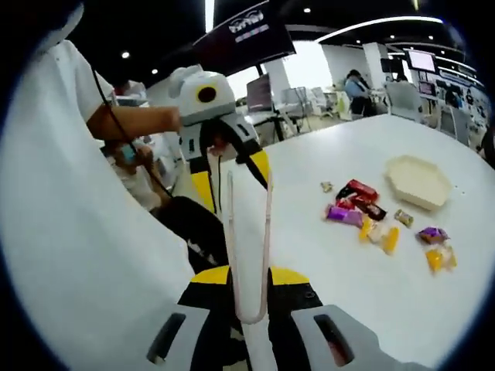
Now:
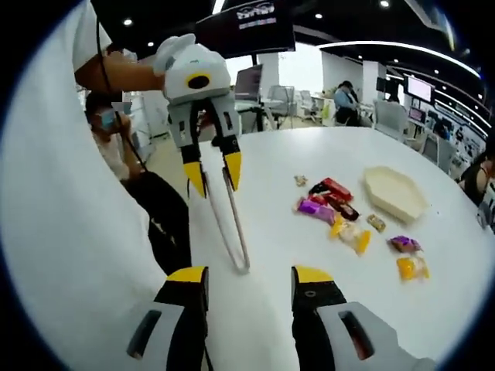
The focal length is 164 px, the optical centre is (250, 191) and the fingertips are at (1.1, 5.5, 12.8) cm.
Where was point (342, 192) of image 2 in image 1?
[367, 192]
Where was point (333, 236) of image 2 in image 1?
[363, 239]
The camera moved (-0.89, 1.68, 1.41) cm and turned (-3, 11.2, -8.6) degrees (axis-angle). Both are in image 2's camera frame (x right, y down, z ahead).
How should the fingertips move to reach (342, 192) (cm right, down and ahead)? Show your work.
Same point in image 1: (367, 192)
Lens distortion: too large to triangulate
Estimated depth: about 31.2 cm
Right of the camera: about 19.7 cm
Down from the camera: about 0.1 cm
Offset = (right, down, depth) - fingertips = (19.7, 0.1, 31.2) - (1.1, 5.5, 12.8) = (18.6, -5.4, 18.4) cm
If I closed now, would that point be between the fingertips? no
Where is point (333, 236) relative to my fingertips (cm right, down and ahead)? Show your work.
Same point in image 1: (363, 239)
Lens distortion: too large to triangulate
Estimated depth: about 23.2 cm
Right of the camera: about 13.4 cm
Down from the camera: about 7.2 cm
Offset = (right, down, depth) - fingertips = (13.4, 7.2, 23.2) - (1.1, 5.5, 12.8) = (12.3, 1.7, 10.4) cm
If I closed now, would that point be between the fingertips? no
